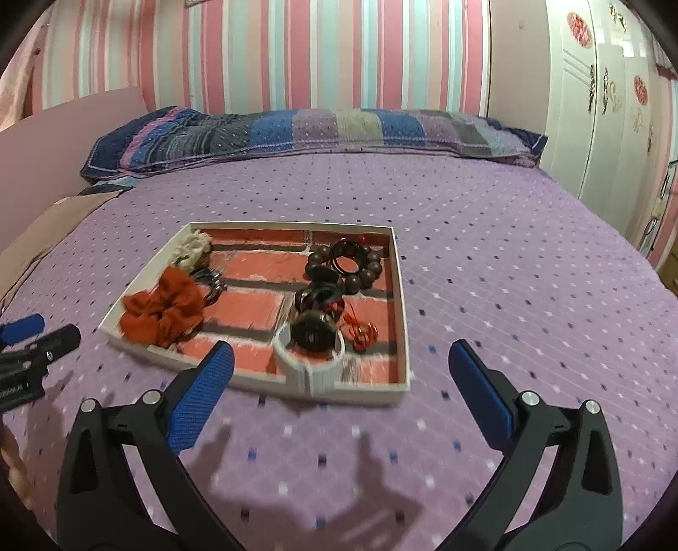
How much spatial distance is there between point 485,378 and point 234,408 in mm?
196

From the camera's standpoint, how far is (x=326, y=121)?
863 mm

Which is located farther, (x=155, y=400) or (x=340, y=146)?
(x=340, y=146)

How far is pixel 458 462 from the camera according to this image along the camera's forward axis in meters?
0.146

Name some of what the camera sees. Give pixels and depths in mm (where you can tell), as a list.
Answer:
- cream scrunchie (193, 246): 332 mm
- striped pillow (305, 132): 854 mm
- white strap (309, 343): 226 mm
- dark bead bracelet (356, 265)
- white wardrobe (593, 98)
- orange scrunchie (163, 310): 225 mm

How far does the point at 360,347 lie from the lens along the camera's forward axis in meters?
0.240

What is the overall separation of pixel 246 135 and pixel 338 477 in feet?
3.359

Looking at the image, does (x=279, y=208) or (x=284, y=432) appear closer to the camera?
(x=284, y=432)

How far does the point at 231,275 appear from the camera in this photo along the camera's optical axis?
0.330m

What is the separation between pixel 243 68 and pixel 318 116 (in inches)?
32.82

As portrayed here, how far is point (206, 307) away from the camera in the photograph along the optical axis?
0.284m

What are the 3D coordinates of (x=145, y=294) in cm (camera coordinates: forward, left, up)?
(22.5, 20.7, -2.7)

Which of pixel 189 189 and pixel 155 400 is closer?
pixel 155 400

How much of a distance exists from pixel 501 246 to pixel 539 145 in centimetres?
98.1

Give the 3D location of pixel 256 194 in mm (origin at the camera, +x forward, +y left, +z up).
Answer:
(561, 187, 172)

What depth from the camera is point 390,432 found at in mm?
175

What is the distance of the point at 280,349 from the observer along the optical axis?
18.4cm

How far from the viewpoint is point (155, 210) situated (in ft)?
1.755
